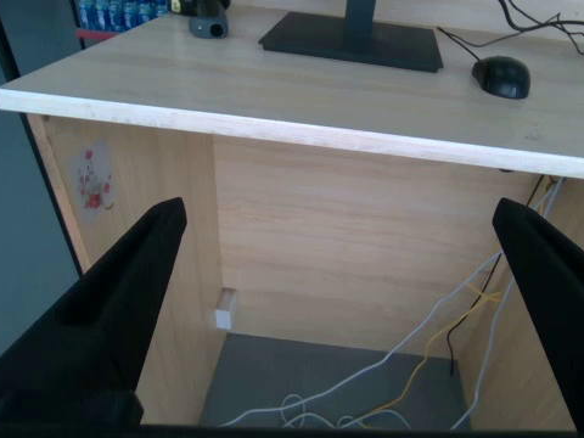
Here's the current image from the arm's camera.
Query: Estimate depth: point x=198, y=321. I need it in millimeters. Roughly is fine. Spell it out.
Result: Nine hundred twenty-two millimetres
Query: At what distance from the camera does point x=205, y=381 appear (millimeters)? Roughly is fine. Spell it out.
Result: One thousand thirty-one millimetres
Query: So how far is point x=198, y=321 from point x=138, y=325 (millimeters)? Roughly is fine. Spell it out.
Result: Eight hundred seventy millimetres
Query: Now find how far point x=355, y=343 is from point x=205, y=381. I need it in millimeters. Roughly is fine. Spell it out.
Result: Four hundred forty-five millimetres
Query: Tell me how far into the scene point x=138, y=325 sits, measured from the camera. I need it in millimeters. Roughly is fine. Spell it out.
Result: Ninety-eight millimetres
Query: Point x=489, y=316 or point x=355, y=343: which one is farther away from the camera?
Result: Point x=355, y=343
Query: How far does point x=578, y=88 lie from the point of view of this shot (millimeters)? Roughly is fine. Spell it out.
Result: Four hundred fifty-one millimetres
